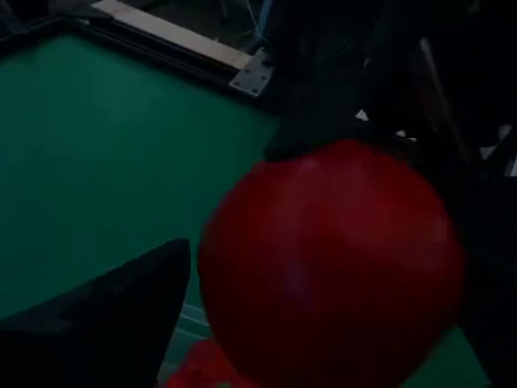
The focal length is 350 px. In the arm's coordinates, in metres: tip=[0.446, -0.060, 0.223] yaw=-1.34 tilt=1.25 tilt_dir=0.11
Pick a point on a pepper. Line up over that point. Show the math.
Pepper: pixel (334, 264)
Spot straight below the gripper: (320, 258)
Offset right in the image ≈ -0.007 m, ignoring height (the point only appears right of the landing spot because of the viewpoint)
Offset up in the image ≈ -0.021 m
Image right, in the arm's axes = (cos(yaw), sin(yaw)) = (cos(-1.34), sin(-1.34)) = (0.229, -0.973)
Image up, in the arm's axes = (-sin(yaw), cos(yaw)) = (0.973, 0.229)
Move = offset right * image right + offset up * image up = -0.007 * (0.229, -0.973) + (-0.021) * (0.973, 0.229) = (-0.022, 0.002) m
Target = tip + move = (0.446, -0.060) + (-0.022, 0.002) = (0.424, -0.058) m
Distance to move = sqrt((-0.022)^2 + 0.002^2) = 0.022 m
Lined up before moving (within 0.02 m)? 0.022 >= 0.02, so no
